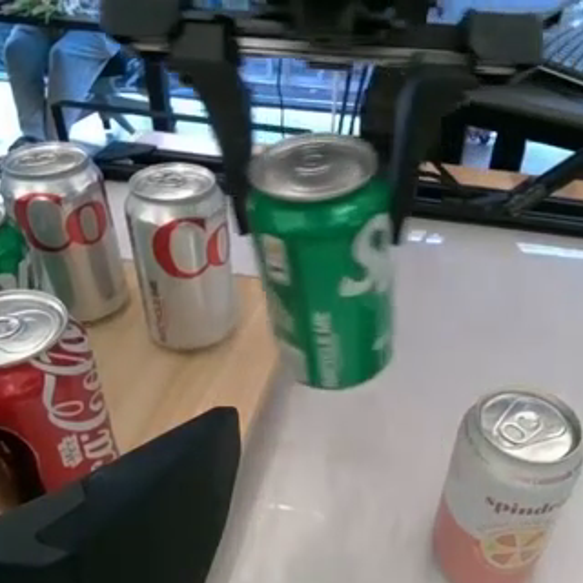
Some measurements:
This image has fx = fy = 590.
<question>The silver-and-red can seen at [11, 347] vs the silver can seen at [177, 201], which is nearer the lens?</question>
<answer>the silver-and-red can</answer>
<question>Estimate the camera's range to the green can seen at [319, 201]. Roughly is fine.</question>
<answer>24 cm</answer>
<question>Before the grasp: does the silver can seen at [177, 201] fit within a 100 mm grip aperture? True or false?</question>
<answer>true</answer>
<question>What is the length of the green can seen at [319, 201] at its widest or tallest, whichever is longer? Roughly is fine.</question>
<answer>12 cm</answer>
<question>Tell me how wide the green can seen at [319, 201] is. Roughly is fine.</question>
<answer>6 cm</answer>
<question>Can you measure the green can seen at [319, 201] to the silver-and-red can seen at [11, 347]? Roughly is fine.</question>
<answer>14 cm</answer>
